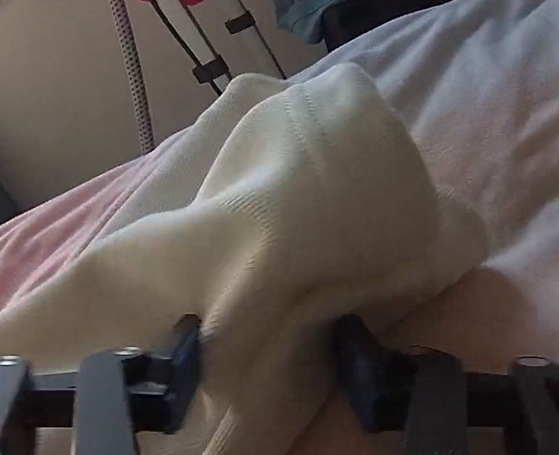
how much deeper in the frame is pixel <313, 31> than pixel <104, 259> My estimate is 80.8 cm.
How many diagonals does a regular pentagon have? A regular pentagon has five diagonals.
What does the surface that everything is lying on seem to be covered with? It seems to be covered with a soft cloth, like a bedsheet or blanket.
Is it the garment at <303, 191> or pixel <171, 125> that's closer to the camera? Closer: the garment at <303, 191>
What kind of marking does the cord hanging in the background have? It has a speckled pattern of small dark and light marks.
whats closer to the camera pixel <481, 62> or pixel <98, 52> I'd say pixel <481, 62>.
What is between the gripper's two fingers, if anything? Cream-colored fabric.
